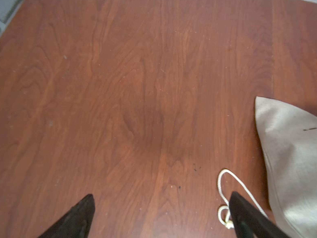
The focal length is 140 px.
the bag at (x=313, y=173) lateral offset from jaws ... right by 18 cm
